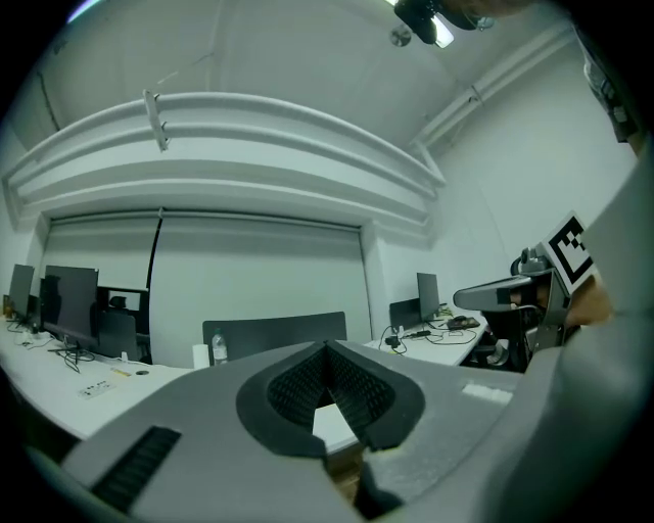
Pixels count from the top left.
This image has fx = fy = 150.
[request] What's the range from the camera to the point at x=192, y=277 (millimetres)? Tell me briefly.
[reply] From where the picture was taken, the point at x=192, y=277 is about 837 millimetres away.
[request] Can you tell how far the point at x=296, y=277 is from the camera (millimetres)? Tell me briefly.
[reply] Along the camera's viewing axis, the point at x=296, y=277 is 1150 millimetres out.
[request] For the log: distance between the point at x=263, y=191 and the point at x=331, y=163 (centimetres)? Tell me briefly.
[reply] The distance separating the point at x=263, y=191 and the point at x=331, y=163 is roughly 64.8 centimetres.
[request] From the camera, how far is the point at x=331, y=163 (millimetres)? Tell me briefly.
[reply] The camera sees the point at x=331, y=163 at a depth of 1215 millimetres.
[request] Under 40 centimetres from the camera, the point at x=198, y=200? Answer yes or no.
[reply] No
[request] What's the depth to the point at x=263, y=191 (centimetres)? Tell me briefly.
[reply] In camera coordinates, the point at x=263, y=191 has a depth of 99.6 centimetres.
